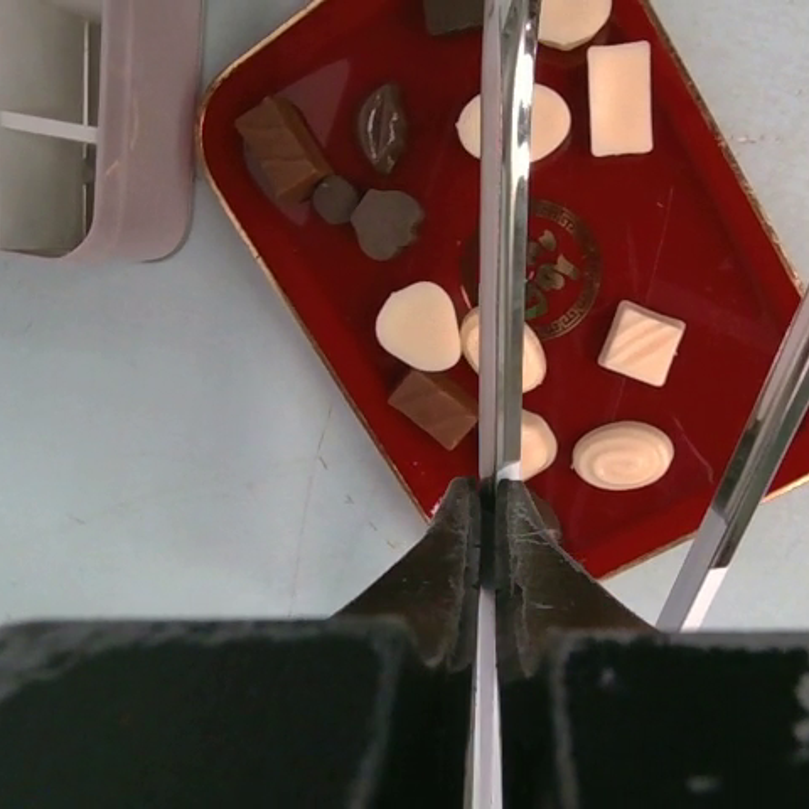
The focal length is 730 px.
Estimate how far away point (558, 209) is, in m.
0.277
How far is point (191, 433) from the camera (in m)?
0.321
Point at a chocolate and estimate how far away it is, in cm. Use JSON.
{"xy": [433, 403], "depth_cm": 28.5}
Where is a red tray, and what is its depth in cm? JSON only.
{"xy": [651, 218], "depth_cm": 27.4}
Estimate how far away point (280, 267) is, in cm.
28.2
